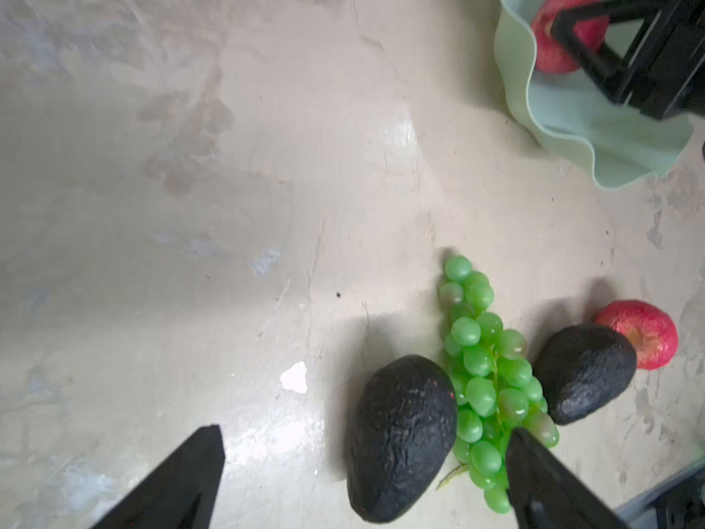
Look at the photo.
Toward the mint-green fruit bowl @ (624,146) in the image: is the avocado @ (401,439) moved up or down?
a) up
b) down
a

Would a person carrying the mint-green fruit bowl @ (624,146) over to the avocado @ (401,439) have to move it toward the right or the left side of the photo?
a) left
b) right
a

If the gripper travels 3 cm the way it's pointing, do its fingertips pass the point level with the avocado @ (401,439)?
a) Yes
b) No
b

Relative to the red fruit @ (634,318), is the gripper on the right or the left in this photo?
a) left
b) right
a

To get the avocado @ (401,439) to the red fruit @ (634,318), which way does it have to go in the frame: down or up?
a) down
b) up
b

